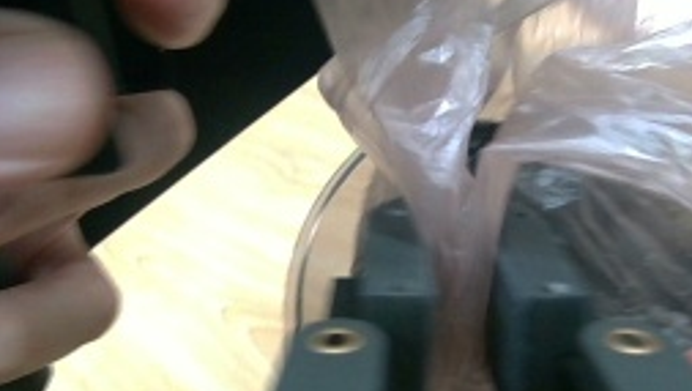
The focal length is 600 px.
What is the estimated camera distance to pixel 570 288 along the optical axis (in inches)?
2.88

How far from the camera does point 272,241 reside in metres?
0.40

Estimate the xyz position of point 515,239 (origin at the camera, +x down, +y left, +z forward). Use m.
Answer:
(0.007, -0.026, 0.088)

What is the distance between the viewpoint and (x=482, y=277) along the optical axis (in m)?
0.09

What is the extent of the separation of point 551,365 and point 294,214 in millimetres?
351

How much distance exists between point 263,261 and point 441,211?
12.34 inches

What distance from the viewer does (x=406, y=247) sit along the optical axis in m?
0.09

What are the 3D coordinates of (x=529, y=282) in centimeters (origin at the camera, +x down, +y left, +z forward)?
(1.1, -2.4, 7.5)

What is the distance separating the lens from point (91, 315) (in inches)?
4.98

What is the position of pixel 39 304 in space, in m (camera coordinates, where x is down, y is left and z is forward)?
(0.021, 0.058, 0.119)

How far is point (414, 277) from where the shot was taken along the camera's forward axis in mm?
78

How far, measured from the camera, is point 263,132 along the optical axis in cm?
51.3

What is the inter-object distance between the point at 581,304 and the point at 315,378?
34mm

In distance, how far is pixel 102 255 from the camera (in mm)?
449

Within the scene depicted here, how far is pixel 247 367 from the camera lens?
13.03 inches
